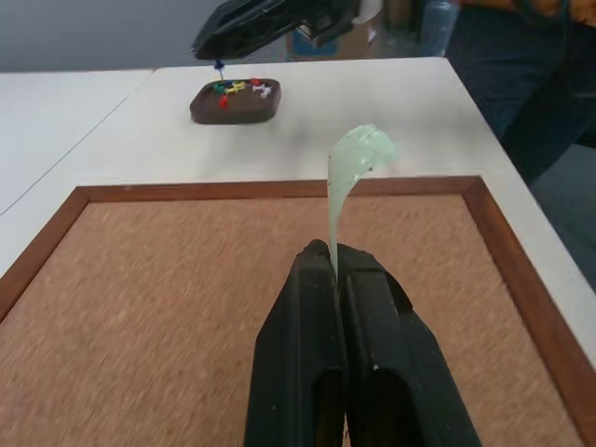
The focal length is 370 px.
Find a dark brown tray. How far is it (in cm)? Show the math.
Position in the image: (234, 114)
Edge pixels: (191, 104), (278, 100)
Apparent size = √((278 − 191)² + (104 − 100)²) = 87 px
Physical size ≈ 9.2 cm
Distance = focal length × physical size / apparent size = 370 × 9.2 / 87 = 39.1 cm
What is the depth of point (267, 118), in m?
0.366
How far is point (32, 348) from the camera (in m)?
0.173
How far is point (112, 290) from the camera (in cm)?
19.7
